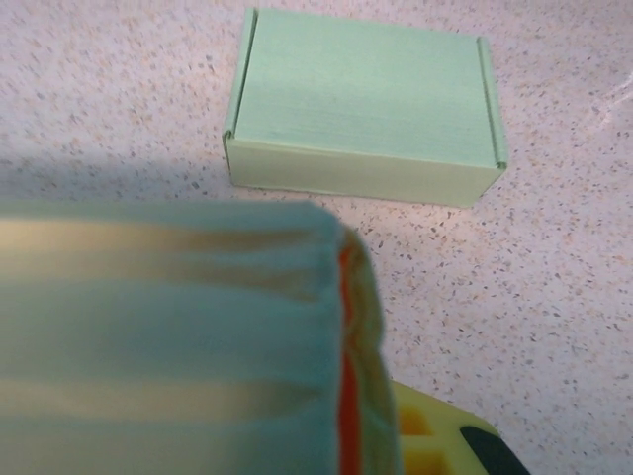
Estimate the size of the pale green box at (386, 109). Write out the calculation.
Physical size ~ 15.0 cm
Edges: (231, 95), (500, 120)
Apparent size = sqrt((500 - 231)**2 + (120 - 95)**2) = 270 px
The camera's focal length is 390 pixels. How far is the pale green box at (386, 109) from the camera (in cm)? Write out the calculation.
Depth = focal length * physical size / apparent size = 390 * 15.0 / 270 = 21.7 cm
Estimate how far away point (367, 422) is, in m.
0.072
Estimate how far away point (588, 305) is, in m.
0.221
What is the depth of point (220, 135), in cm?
24.6
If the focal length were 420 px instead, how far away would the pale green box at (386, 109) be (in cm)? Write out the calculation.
Depth = focal length * physical size / apparent size = 420 * 15.0 / 270 = 23.3 cm
